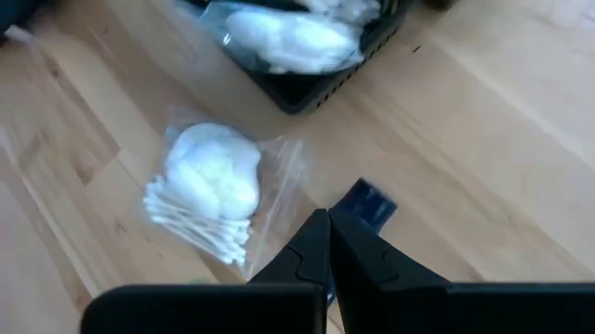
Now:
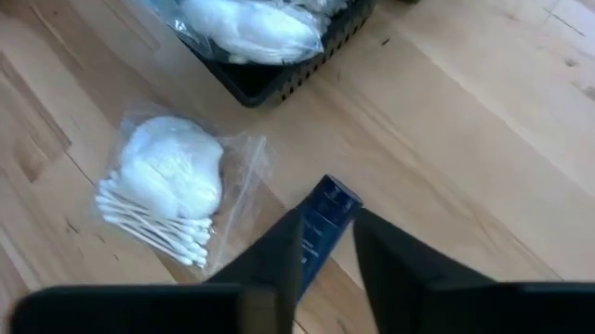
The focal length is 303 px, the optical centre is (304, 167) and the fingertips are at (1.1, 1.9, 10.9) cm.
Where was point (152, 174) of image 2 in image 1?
[195, 178]
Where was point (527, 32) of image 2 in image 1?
[562, 35]
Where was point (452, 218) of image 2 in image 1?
[485, 221]
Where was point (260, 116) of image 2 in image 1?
[296, 122]
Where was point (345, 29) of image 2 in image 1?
[379, 39]
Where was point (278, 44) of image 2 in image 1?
[317, 54]
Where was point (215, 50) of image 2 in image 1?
[258, 62]
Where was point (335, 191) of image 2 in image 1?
[370, 194]
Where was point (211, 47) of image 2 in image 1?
[255, 59]
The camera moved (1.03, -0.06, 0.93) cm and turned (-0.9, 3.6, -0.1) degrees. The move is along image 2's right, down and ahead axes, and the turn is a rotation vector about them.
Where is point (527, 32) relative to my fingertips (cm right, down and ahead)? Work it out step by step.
Match in image 1: (562, 35)
Lens distortion: small
Without the rotation = (562, 35) rotated by (0.9, -3.6, 0.1) degrees = (533, 36)
Disparity in x = 533 - 527 = 6 px, too small to triangulate
Depth ≈ 18.9 cm
Right of the camera ≈ 14.1 cm
Down from the camera ≈ -8.5 cm
Offset = (right, down, depth) - fingertips = (14.1, -8.5, 18.9) - (1.1, 1.9, 10.9) = (13.0, -10.4, 8.0) cm
Would the fingertips close on that exact spot? no
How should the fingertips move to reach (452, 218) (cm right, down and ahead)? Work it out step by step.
Match in image 1: (485, 221)
Lens distortion: small
Without the rotation = (485, 221) rotated by (0.9, -3.6, 0.1) degrees = (460, 215)
Disparity in x = 460 - 452 = 8 px, too small to triangulate
Depth ≈ 18.0 cm
Right of the camera = (x - centre x) · depth / focal length = (452 - 304) · 18.0 / 303 = 8.8 cm
Down from the camera = (y - centre y) · depth / focal length = (218 - 167) · 18.0 / 303 = 3.0 cm
Offset = (right, down, depth) - fingertips = (8.8, 3.0, 18.0) - (1.1, 1.9, 10.9) = (7.7, 1.1, 7.1) cm
Would the fingertips close on that exact spot? no
